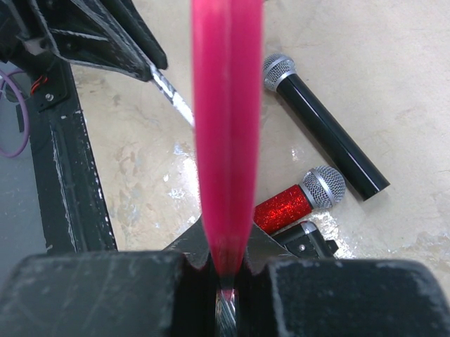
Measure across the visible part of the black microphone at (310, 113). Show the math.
Actual span ≈ 22.2 cm
Edge pixels: (267, 58), (374, 194)
Span in pixels = √((374 - 267)² + (194 - 58)²) = 173 px
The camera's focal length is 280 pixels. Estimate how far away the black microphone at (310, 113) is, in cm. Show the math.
Depth = focal length · actual span / span in pixels = 280 · 22.2 / 173 = 35.9 cm
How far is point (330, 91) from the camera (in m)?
0.387
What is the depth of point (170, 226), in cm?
39.3
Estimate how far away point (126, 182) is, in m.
0.431
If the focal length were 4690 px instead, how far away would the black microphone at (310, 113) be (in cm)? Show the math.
Depth = focal length · actual span / span in pixels = 4690 · 22.2 / 173 = 601.8 cm
